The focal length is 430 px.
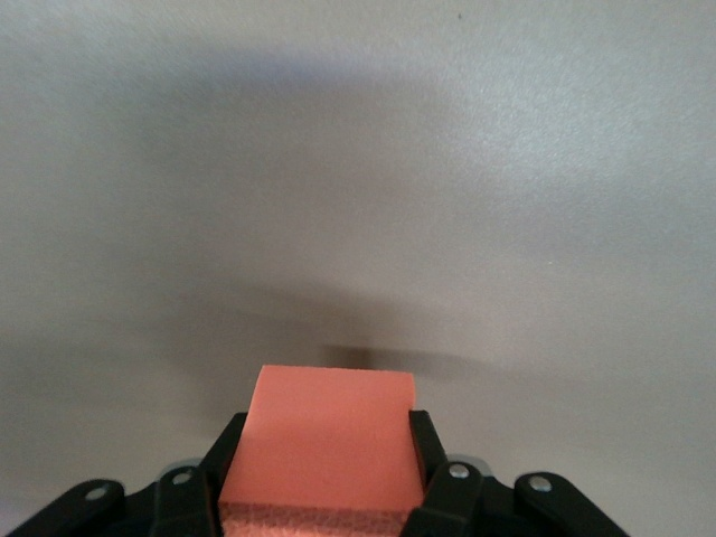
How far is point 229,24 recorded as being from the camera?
0.16 meters

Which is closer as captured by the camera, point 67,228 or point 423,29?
point 423,29

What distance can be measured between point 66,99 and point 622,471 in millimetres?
302

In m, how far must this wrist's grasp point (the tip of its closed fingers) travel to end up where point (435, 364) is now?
0.06

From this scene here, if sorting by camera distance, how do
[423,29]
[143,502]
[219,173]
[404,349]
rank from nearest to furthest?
[143,502] < [423,29] < [219,173] < [404,349]

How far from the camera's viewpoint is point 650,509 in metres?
0.22

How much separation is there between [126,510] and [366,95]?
150 millimetres

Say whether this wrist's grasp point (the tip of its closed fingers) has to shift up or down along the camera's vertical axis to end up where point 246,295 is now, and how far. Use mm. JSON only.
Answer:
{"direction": "up", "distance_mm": 48}

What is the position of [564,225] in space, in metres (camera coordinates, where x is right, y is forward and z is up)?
(0.083, 0.175, 0.018)

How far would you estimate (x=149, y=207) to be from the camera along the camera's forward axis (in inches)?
7.14

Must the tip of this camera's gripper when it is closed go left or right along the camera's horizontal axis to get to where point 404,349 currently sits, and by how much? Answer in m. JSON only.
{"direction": "right", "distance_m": 0.031}

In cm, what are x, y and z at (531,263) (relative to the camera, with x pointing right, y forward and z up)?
(7.2, 18.1, 0.3)

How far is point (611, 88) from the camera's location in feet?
0.52

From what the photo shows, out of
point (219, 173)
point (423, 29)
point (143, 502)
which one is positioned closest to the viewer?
point (143, 502)

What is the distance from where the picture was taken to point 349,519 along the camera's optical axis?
0.12m

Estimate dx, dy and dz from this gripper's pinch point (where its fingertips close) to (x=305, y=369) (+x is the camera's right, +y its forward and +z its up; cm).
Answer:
(-1.1, 0.7, 2.1)

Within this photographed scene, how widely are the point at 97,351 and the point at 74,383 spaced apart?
0.96 inches

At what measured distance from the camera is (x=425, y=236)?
0.18 metres

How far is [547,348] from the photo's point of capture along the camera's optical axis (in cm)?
19.4

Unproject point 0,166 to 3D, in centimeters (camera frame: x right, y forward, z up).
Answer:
(-15.0, 17.9, 4.3)

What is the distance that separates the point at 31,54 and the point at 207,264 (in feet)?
0.34

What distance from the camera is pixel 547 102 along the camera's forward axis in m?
0.16

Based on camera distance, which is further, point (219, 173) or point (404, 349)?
point (404, 349)

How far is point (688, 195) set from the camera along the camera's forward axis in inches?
6.63

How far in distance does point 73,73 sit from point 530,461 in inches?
10.45

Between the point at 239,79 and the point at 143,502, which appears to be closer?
the point at 143,502

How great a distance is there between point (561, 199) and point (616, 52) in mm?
54
